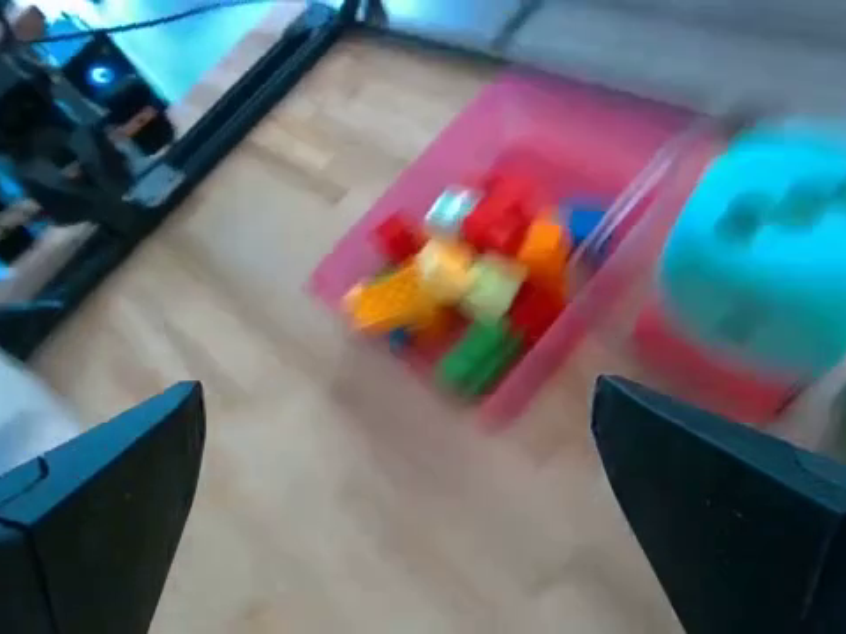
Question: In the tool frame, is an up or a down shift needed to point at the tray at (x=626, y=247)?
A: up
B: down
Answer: B: down

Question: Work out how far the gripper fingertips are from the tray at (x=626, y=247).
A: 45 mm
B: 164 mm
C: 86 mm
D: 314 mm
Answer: D: 314 mm

